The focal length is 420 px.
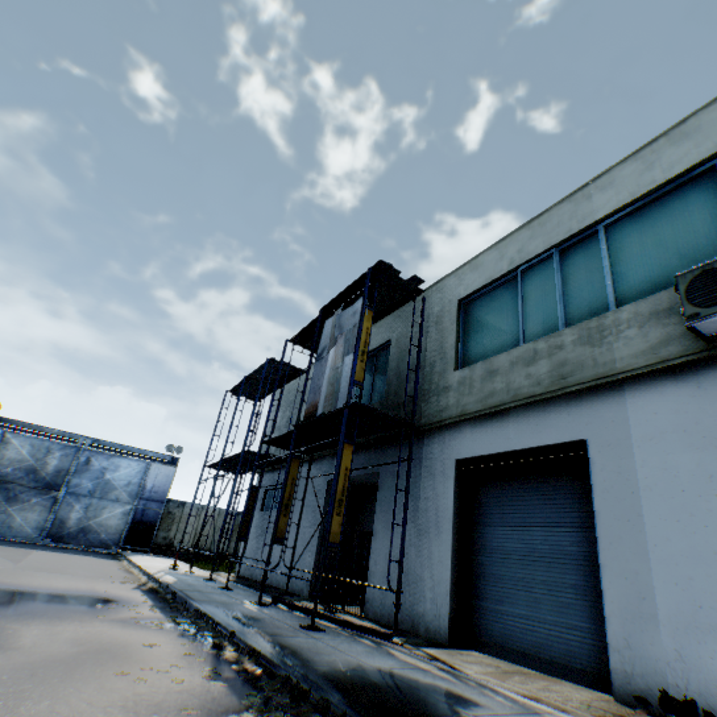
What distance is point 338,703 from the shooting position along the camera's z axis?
14.0ft

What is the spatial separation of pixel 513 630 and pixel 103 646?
708 cm

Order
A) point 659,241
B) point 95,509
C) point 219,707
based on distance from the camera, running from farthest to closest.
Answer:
point 95,509 > point 659,241 > point 219,707

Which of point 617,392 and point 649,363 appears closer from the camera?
point 649,363

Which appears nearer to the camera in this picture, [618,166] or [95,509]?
[618,166]

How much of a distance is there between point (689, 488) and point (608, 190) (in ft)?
21.1

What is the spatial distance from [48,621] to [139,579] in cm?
860

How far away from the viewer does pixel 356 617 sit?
11220 mm

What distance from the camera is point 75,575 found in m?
12.8

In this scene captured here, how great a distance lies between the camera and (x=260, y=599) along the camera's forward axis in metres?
10.8

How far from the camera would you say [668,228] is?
26.4 feet

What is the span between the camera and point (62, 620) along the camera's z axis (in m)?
6.94

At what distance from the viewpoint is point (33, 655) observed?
4992 mm

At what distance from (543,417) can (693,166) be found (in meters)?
5.52

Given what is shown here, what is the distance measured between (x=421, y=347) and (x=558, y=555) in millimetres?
6236

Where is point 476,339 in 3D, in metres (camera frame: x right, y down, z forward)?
(3.29, -0.53, 11.72)

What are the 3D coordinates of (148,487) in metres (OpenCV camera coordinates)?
(-13.82, 8.46, 27.94)

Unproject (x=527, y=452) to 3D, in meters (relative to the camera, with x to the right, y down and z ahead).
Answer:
(3.73, 2.07, 9.27)

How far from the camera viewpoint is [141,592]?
1135 cm

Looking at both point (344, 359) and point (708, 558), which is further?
point (344, 359)

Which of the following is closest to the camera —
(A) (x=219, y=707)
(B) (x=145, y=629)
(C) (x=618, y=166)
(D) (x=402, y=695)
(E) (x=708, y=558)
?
(A) (x=219, y=707)

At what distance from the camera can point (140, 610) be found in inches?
344

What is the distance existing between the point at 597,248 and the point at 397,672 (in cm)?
896
